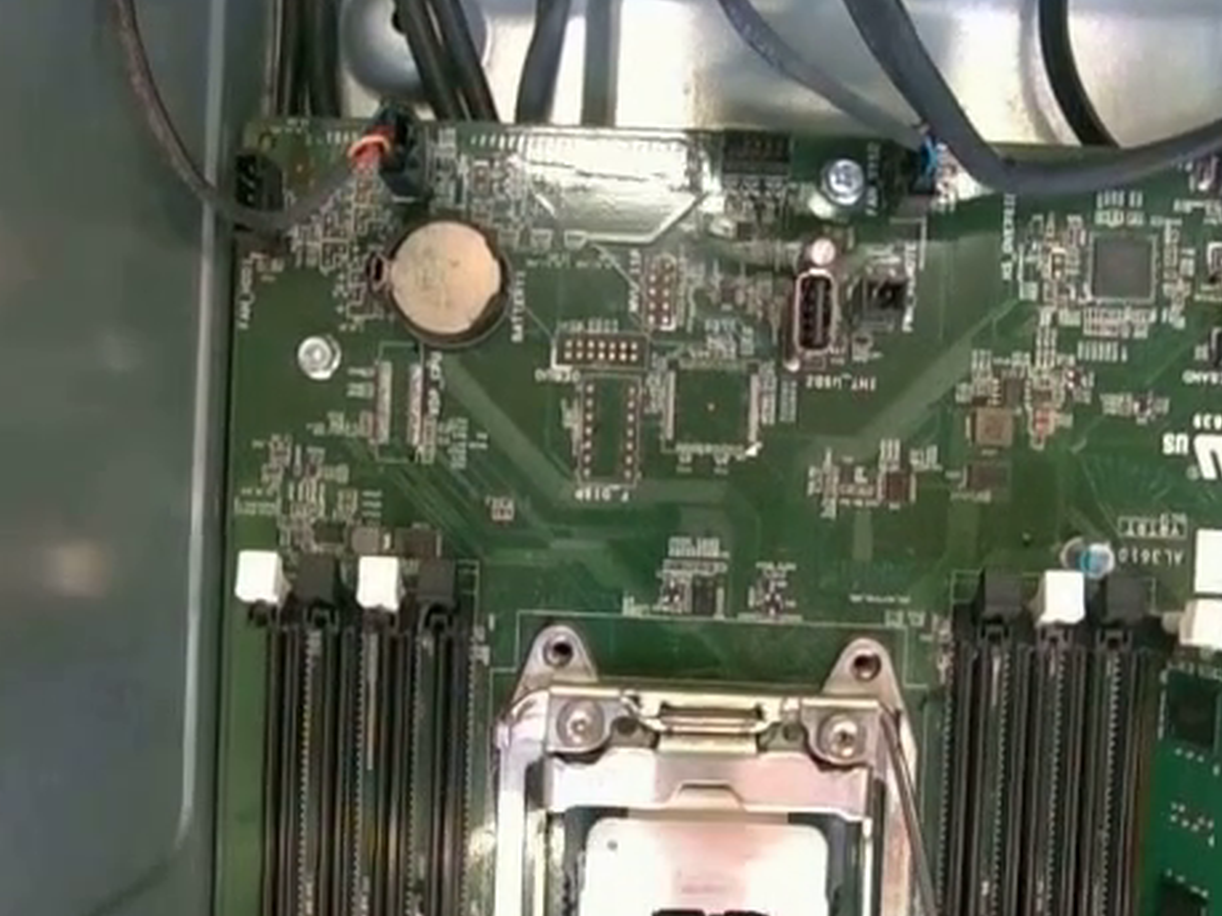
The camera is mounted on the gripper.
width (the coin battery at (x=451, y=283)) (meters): 0.021
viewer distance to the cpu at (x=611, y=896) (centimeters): 18.5
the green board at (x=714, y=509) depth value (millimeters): 193
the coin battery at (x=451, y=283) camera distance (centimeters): 18.7
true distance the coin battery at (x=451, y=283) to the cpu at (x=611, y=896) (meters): 0.112
